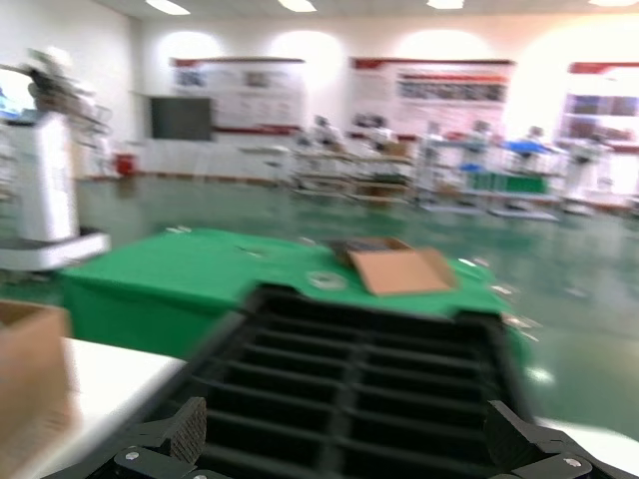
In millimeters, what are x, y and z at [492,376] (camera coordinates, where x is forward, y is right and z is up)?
(419, 184, -145)

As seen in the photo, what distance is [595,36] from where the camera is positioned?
5.683m

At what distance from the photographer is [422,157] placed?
20.741ft

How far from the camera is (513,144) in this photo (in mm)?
5864

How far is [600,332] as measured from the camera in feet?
8.990

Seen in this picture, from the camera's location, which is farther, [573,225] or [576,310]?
[573,225]

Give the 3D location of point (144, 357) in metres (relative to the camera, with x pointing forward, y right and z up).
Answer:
(0.648, -0.296, -0.193)

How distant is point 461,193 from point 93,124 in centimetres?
506.4

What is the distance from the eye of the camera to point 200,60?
701.0 cm

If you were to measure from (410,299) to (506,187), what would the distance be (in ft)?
18.248

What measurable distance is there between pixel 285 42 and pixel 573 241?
17.986 ft

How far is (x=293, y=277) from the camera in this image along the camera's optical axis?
1.117m

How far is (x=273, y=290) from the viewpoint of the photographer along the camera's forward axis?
550 millimetres

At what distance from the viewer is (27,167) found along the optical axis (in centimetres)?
261.3

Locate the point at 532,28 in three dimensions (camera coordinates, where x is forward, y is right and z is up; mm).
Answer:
(5886, 3211, 3255)

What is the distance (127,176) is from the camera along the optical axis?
725.2cm

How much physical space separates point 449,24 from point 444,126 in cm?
158.0

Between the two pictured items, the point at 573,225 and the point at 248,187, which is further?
the point at 248,187

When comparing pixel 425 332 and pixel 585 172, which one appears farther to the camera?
pixel 585 172

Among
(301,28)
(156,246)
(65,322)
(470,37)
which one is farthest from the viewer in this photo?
(301,28)

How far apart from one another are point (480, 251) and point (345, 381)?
4.256m

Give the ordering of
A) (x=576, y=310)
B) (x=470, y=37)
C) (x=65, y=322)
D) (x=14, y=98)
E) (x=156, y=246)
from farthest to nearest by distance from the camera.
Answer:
(x=470, y=37) → (x=14, y=98) → (x=576, y=310) → (x=156, y=246) → (x=65, y=322)

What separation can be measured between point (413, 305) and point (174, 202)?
208.60 inches
